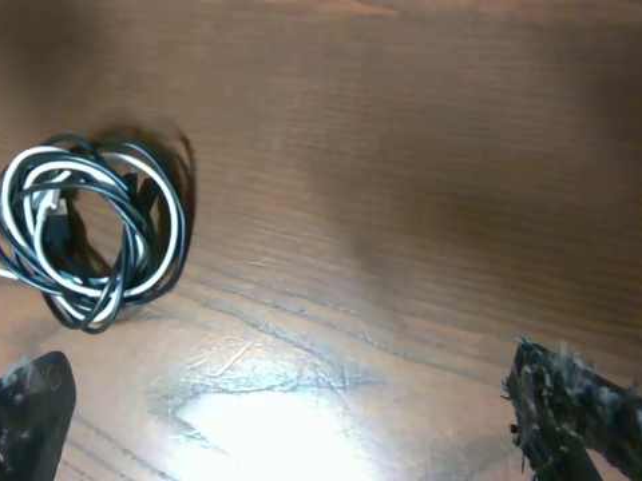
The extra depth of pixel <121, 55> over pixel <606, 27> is 44mm.
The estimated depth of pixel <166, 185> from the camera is 223mm.
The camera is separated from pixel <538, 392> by 89mm.
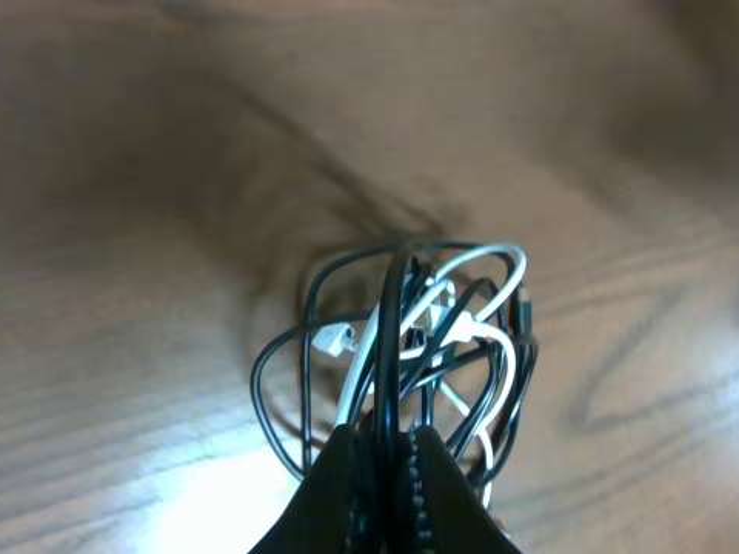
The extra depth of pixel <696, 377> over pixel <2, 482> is 104mm.
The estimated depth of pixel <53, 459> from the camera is 188mm.
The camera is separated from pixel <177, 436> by 201mm.
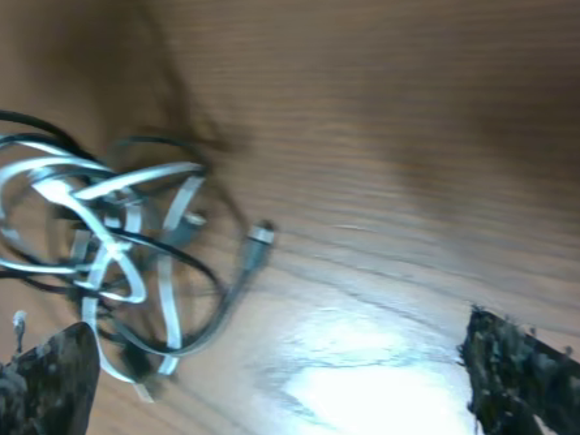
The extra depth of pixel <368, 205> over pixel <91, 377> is 102mm.
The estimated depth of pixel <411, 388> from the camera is 187mm.
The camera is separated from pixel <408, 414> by 188mm.
